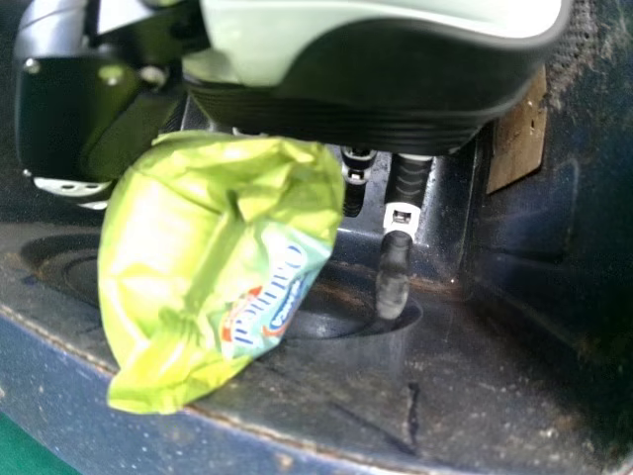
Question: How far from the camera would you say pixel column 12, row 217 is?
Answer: Roughly 18.5 centimetres

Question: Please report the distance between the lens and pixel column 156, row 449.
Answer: Roughly 6.0 centimetres

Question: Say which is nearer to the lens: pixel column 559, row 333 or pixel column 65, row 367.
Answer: Pixel column 65, row 367

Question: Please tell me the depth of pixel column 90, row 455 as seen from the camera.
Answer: Roughly 6.4 centimetres

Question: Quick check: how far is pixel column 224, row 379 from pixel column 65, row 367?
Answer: Roughly 3.7 centimetres

